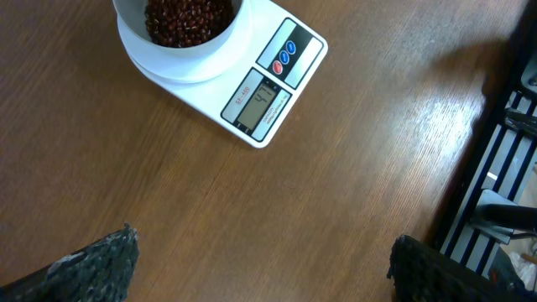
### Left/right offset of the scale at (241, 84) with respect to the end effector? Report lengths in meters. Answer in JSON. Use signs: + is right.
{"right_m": -0.031}

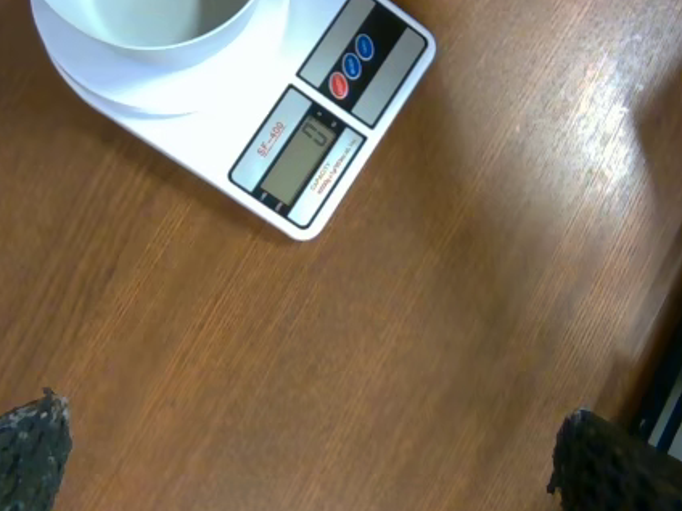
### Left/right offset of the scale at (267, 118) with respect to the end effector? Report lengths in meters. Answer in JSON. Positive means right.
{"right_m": -0.030}

